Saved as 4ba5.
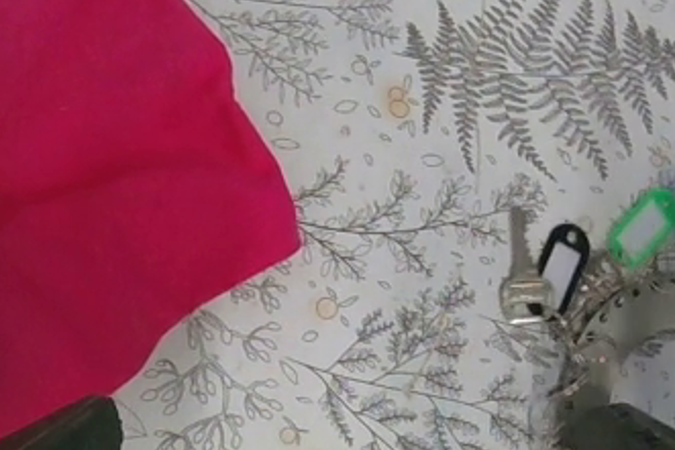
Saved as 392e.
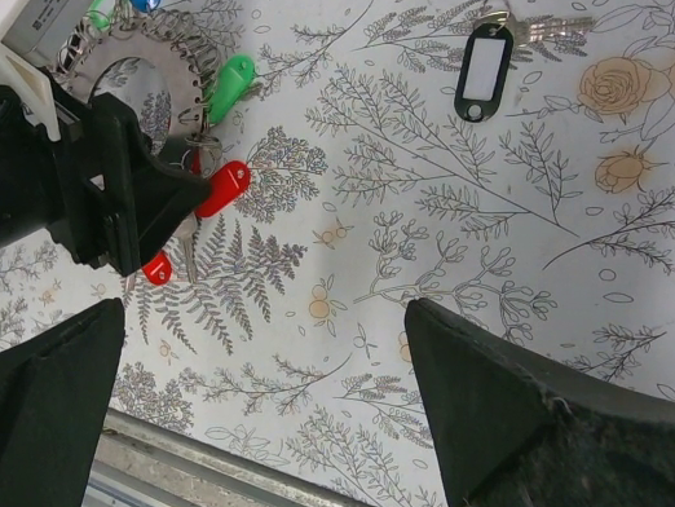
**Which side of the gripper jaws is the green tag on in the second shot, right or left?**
left

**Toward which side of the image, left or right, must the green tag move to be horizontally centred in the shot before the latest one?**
left

